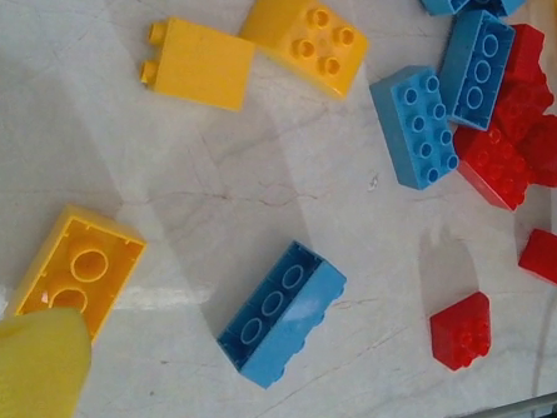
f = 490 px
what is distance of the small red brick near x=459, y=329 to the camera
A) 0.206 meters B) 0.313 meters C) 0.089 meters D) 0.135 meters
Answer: B
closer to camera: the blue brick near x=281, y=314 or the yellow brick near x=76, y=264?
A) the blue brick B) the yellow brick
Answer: B
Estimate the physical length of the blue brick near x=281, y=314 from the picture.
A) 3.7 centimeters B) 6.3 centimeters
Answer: B
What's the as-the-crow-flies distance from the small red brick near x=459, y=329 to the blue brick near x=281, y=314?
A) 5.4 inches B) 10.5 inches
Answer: A
